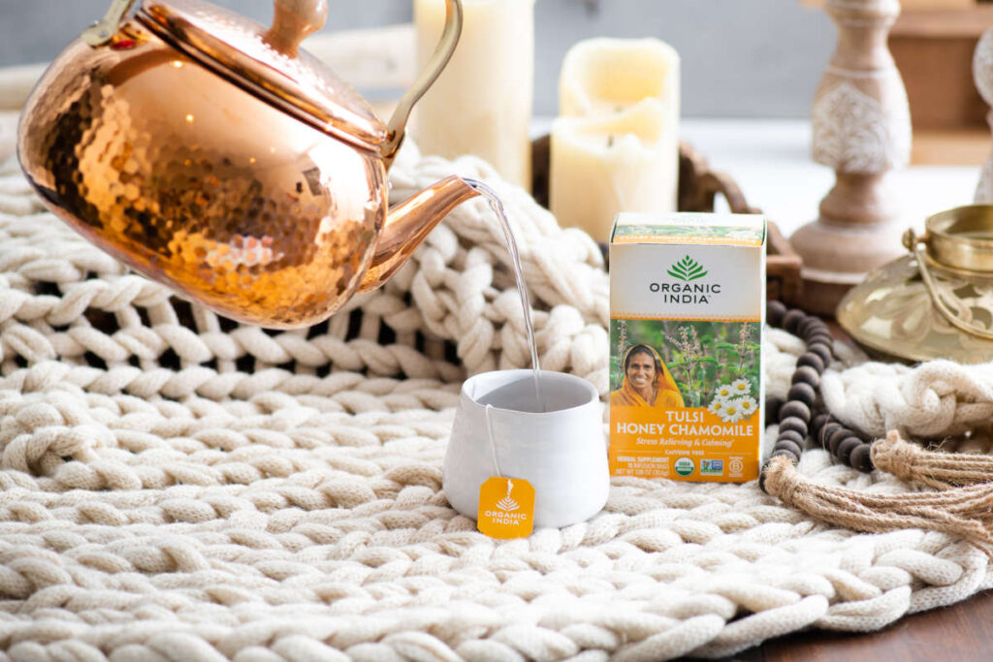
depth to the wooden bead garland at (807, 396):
92 centimeters.
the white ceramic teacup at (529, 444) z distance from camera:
81 centimeters.
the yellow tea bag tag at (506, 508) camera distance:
81 centimeters.
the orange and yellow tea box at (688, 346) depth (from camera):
86 centimeters.
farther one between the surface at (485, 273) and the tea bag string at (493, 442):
The surface at (485, 273).
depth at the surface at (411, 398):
95 centimeters.
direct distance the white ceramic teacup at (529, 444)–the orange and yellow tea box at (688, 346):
11 centimeters.
